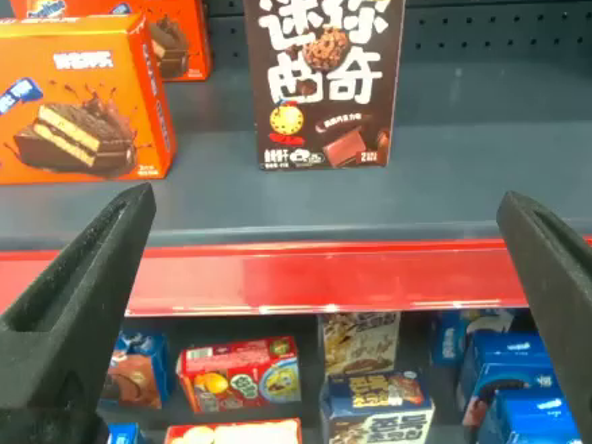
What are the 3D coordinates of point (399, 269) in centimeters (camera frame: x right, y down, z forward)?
(5.6, 2.6, 24.2)

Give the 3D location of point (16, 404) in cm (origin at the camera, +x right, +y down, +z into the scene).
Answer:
(-4.0, 2.6, 6.3)

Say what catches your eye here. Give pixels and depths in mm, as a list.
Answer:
- red edge strip (305, 271): 244 mm

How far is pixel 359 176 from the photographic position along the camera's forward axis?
29.0 cm

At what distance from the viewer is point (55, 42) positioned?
237mm

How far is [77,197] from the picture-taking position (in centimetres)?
27.6

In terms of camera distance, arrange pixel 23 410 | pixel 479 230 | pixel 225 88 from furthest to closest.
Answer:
pixel 225 88
pixel 479 230
pixel 23 410

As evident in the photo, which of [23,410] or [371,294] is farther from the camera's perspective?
[371,294]

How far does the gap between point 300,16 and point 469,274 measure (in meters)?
0.166

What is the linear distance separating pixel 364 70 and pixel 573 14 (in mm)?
335

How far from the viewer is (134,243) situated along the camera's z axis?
111mm

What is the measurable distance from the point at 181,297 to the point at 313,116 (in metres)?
0.133

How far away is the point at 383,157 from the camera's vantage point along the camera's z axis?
0.294 meters

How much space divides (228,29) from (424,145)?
0.239 m

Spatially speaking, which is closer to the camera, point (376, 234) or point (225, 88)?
point (376, 234)

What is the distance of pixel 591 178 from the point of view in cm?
28.9

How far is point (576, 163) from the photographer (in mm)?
303

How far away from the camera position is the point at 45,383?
2.69 inches
